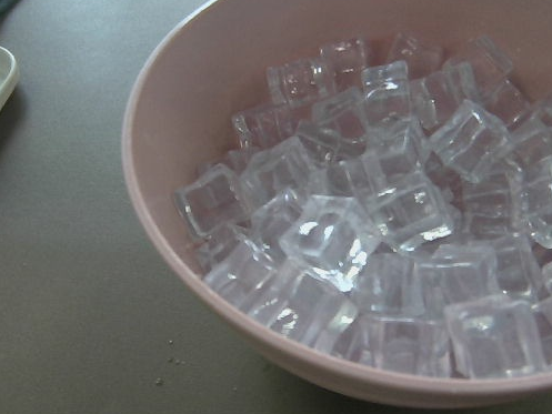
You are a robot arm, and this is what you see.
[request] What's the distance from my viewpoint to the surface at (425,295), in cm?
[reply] 16.9cm
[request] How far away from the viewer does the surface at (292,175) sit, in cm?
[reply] 21.3cm
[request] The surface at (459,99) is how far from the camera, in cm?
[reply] 23.4cm
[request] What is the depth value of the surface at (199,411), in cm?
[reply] 21.6cm
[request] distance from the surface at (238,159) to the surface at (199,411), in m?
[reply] 0.107m
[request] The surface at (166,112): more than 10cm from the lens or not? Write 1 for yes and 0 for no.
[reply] 1
